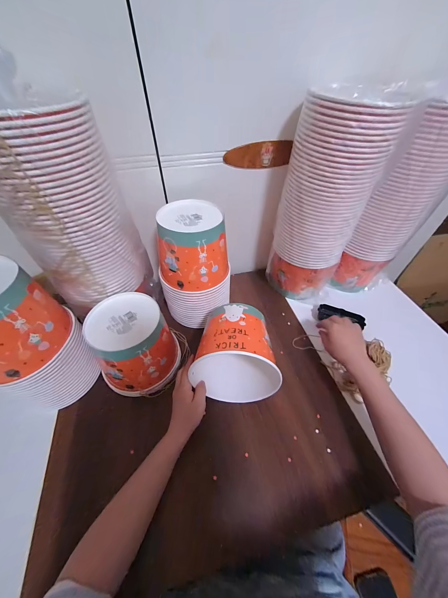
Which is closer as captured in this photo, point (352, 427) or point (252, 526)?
point (252, 526)

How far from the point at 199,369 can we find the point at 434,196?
1.874 ft

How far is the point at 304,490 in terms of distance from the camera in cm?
37.0

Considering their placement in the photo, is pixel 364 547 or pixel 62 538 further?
pixel 364 547

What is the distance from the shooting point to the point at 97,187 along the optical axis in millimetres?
332

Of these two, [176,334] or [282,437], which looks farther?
[176,334]

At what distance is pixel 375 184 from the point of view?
411 millimetres

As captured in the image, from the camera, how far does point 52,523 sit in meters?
0.34

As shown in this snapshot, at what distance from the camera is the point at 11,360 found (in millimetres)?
316

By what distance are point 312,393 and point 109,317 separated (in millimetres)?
427

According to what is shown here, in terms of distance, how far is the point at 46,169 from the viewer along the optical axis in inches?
10.91

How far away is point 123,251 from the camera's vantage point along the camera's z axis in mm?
411

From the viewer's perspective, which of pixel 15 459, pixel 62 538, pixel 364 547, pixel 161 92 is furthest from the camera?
pixel 15 459

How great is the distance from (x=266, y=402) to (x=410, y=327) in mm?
497

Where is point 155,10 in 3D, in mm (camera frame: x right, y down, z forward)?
(-96, -405, 320)

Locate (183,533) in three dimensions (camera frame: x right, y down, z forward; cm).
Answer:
(-5.9, 34.3, 33.3)

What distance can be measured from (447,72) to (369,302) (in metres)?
0.62

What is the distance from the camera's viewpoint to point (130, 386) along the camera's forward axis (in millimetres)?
428

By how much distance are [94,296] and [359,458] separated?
562 mm

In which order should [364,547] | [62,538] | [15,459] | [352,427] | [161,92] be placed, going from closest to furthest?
[62,538]
[161,92]
[352,427]
[364,547]
[15,459]

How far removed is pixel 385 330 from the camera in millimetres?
688

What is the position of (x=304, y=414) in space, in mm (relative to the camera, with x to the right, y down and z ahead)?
(158, 226, 445)

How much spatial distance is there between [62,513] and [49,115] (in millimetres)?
545
